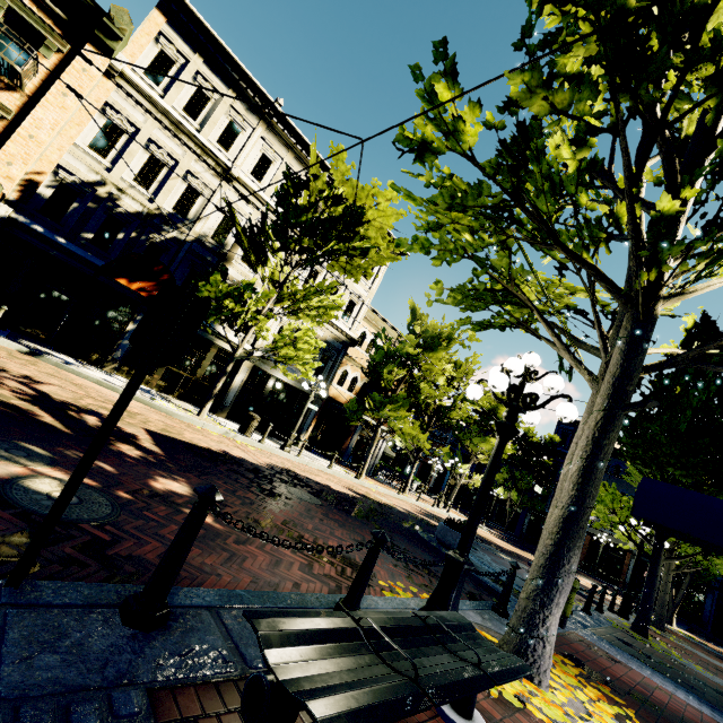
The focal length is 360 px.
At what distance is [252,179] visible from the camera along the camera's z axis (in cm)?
1736

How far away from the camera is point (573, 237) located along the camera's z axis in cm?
488

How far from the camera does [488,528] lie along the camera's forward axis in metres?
31.5

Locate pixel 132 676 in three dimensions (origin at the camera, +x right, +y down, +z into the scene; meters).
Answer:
(-1.19, 1.64, 1.88)

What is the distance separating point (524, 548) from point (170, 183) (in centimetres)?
3193

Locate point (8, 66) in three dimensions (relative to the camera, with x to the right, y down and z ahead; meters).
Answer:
(-10.44, -8.73, 10.69)

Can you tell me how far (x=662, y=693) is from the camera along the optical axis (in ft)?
20.1

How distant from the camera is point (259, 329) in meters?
16.3

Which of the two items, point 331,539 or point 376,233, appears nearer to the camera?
point 331,539

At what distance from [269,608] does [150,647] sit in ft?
3.81

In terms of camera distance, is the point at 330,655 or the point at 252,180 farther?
the point at 252,180

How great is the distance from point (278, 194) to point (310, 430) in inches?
513

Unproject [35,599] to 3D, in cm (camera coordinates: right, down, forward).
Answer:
(-186, 136, 206)

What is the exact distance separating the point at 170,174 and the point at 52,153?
379 centimetres

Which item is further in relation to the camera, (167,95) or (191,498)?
(167,95)

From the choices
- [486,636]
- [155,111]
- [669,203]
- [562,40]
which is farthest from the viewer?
[155,111]

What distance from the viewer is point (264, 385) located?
18984 mm

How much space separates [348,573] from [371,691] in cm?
387

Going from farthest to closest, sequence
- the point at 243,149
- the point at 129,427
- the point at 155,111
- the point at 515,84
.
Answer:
the point at 243,149, the point at 155,111, the point at 129,427, the point at 515,84

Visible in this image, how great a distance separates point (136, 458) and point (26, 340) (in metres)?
10.6

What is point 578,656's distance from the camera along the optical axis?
593 cm

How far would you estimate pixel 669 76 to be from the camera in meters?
5.36

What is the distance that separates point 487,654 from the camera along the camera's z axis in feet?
9.09
